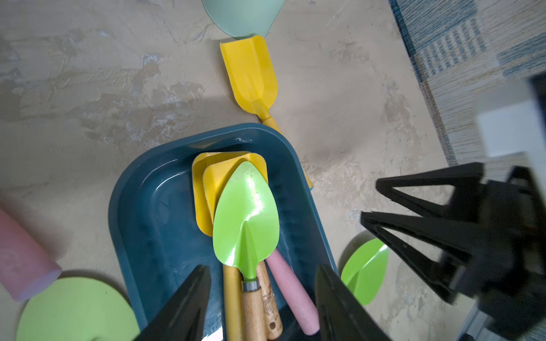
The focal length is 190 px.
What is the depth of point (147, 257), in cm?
16.7
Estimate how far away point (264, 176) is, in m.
0.20
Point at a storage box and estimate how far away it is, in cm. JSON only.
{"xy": [159, 212], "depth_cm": 19.3}
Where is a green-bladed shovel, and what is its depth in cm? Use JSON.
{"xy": [246, 212], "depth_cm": 18.9}
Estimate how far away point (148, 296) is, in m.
0.15
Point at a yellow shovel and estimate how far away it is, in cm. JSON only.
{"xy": [251, 77], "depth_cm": 25.0}
